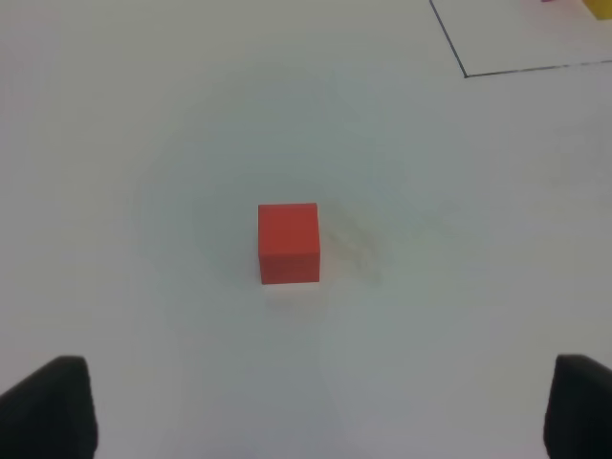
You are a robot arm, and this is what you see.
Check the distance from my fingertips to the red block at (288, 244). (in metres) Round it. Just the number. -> 0.24
